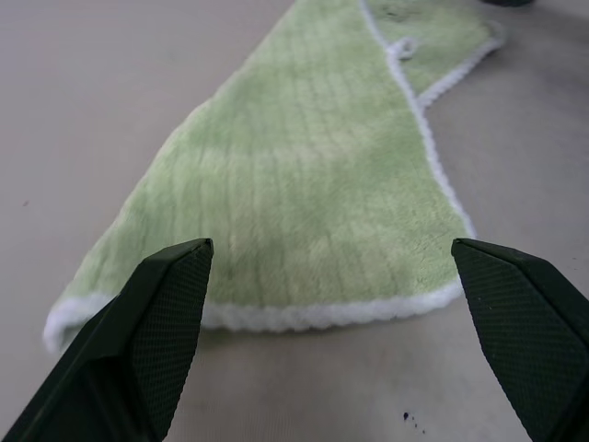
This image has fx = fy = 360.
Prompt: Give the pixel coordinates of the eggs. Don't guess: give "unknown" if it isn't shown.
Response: unknown

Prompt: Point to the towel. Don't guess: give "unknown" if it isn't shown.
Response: (x=322, y=192)

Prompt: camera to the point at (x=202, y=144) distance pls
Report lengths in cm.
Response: It's 17.6 centimetres away.

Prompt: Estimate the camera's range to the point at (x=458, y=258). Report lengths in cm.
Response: That's 10.1 centimetres.

